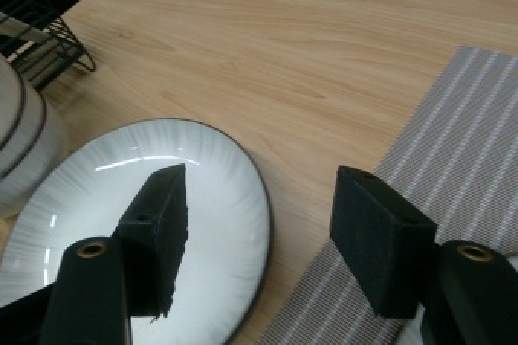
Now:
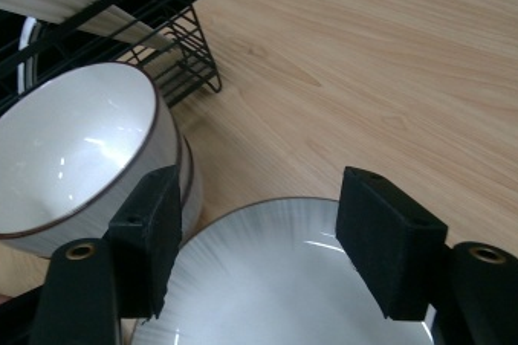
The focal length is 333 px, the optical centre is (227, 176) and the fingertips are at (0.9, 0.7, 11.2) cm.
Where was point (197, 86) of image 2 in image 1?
[67, 65]
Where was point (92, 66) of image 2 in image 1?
out of view
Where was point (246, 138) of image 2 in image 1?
[115, 100]
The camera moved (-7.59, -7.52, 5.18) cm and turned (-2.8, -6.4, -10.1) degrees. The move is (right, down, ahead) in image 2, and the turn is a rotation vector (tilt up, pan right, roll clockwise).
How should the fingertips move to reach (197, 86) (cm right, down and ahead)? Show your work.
Match in image 1: (67, 65)
Lens distortion: small
With the camera's turn undone = (67, 65) rotated by (2.8, 6.4, 10.1) degrees = (130, 29)
Shift in x = 130 - 197 = -67 px
Pixels from centre = 130 - 227 = -97 px
Depth = (focal length * move right - pixels from centre * move ahead) / shift = (333 * (-7.59) - (-97) * 5.18) / (-67) = (-2527.47 - (-502.46)) / (-67) = -2025.01 / (-67) = 30.2 cm
Right of the camera = (x - centre x) * depth / focal length = (197 - 227) * 30.2 / 333 = -2.7 cm
Down from the camera = (y - centre y) * depth / focal length = (86 - 176) * 30.2 / 333 = -8.2 cm
Offset = (right, down, depth) - fingertips = (-2.7, -8.2, 30.2) - (0.9, 0.7, 11.2) = (-3.6, -8.9, 19.0) cm
Is that point where the fingertips would close? no
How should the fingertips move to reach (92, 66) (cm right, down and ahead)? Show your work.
Match in image 1: out of view, so can't triangulate
Depth by eye ≈ 20.1 cm
Right of the camera = (x - centre x) * depth / focal length = (92 - 227) * 20.1 / 333 = -8.1 cm
Down from the camera = (y - centre y) * depth / focal length = (66 - 176) * 20.1 / 333 = -6.6 cm
Offset = (right, down, depth) - fingertips = (-8.1, -6.6, 20.1) - (0.9, 0.7, 11.2) = (-9.0, -7.3, 8.9) cm
Is that point where the fingertips would close? no
